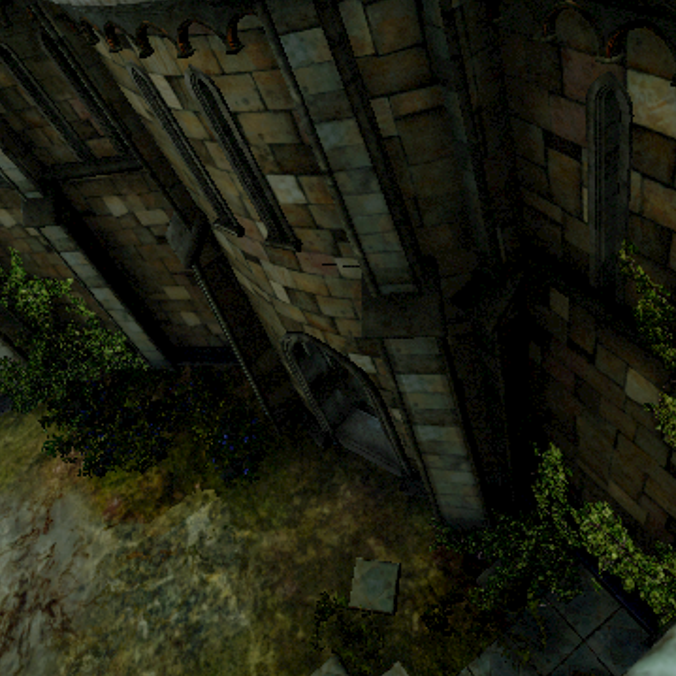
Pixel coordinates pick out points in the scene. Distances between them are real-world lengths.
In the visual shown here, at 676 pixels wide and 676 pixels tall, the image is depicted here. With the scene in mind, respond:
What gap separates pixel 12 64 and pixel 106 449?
28.7 feet

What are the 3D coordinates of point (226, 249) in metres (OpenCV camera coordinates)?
(-1.77, -1.45, 9.40)

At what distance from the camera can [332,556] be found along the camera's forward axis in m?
11.9

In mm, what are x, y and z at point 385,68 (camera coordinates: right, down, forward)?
(413, -2392, 5049)

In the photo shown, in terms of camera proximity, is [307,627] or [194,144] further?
[307,627]

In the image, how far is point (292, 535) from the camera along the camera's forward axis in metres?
12.3

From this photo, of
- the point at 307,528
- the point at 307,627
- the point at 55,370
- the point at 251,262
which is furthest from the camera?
the point at 55,370

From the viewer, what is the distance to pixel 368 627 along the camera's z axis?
10.9 m

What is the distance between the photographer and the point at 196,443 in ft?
45.7

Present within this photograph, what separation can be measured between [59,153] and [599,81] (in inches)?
396

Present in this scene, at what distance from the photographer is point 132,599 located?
12367mm

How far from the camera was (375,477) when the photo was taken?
1261cm

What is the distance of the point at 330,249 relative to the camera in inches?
292

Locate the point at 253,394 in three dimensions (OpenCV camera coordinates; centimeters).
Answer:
(-198, 120, 1421)

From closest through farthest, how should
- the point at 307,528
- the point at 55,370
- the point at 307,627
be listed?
the point at 307,627
the point at 307,528
the point at 55,370

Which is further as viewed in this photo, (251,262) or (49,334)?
(49,334)

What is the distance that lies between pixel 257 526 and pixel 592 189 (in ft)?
31.8

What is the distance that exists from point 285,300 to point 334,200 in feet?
10.4

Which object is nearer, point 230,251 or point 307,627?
point 230,251

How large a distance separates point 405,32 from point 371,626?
956cm

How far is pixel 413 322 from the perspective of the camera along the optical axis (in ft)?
23.8

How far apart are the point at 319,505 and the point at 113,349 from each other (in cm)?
695

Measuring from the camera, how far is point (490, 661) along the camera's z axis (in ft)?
32.8
